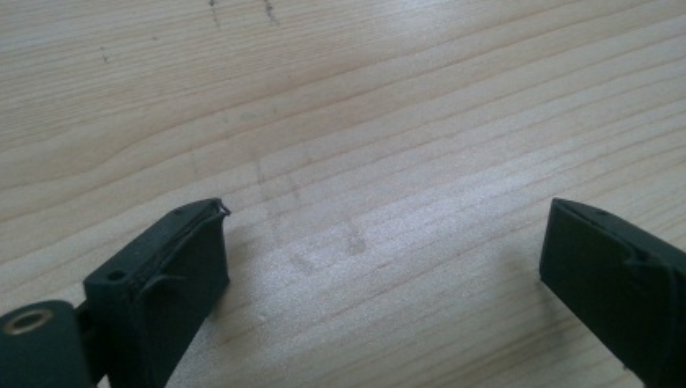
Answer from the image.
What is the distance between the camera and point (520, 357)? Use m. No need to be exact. 0.10 m
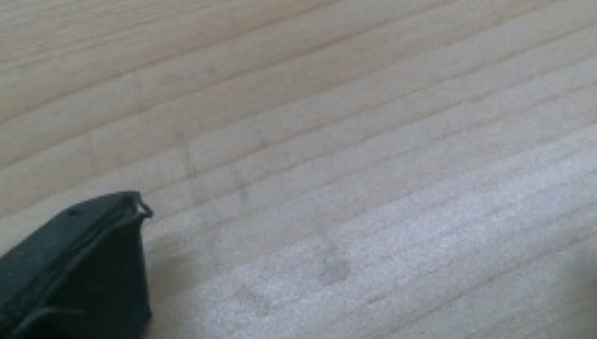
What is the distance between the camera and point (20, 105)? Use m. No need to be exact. 0.12 m
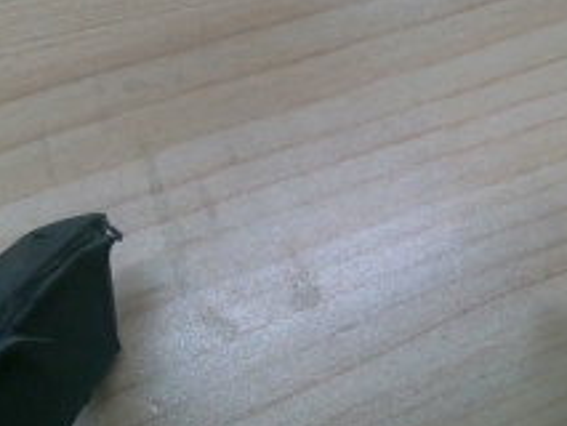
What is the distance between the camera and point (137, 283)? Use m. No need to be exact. 0.11 m
